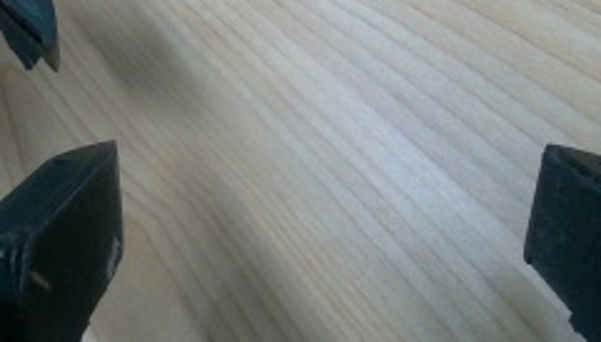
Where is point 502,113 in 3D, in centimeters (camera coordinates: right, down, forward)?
(4.9, -1.4, 13.4)

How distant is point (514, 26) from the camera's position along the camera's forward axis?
147mm

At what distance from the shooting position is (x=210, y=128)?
5.70 inches

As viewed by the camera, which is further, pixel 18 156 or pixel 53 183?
pixel 18 156

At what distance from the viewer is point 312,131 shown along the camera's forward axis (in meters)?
0.139

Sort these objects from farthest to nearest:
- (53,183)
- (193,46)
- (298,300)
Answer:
(193,46)
(298,300)
(53,183)

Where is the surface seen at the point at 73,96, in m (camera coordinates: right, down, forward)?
(-0.068, -0.022, 0.158)

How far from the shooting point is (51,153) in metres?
0.148

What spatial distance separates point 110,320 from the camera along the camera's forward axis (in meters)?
0.122

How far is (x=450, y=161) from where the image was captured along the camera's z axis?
13.0cm

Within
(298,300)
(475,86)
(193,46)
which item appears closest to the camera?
(298,300)

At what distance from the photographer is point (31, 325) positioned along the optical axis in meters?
0.063

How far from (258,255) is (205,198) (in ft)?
0.069

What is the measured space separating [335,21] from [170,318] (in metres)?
0.093

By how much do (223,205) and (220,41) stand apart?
0.055 metres

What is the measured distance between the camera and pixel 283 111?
144 millimetres

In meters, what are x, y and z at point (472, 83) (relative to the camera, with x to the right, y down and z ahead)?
(0.043, -0.022, 0.140)

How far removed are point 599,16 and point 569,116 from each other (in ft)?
0.110

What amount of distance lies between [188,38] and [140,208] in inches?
2.23

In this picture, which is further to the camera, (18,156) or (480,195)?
(18,156)

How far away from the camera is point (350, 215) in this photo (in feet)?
0.416

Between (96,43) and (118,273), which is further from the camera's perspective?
(96,43)
